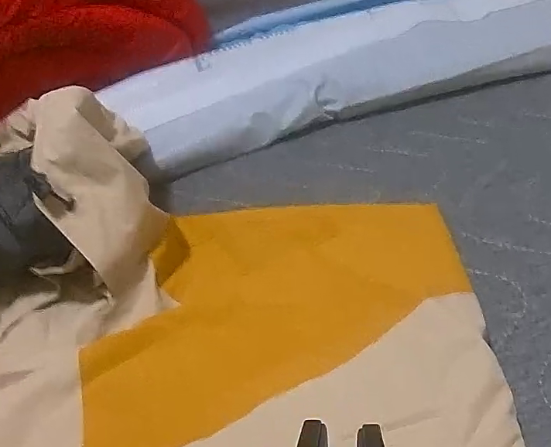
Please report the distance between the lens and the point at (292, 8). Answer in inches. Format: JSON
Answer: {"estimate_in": 30.9}
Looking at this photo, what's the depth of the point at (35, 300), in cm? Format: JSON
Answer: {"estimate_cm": 40.4}
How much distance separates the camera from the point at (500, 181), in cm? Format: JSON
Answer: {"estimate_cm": 41.5}
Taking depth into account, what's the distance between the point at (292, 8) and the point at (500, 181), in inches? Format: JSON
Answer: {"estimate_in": 19.1}
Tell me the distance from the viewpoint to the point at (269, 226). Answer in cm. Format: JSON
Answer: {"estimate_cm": 40.7}
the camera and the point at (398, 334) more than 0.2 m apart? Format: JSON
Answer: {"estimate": true}
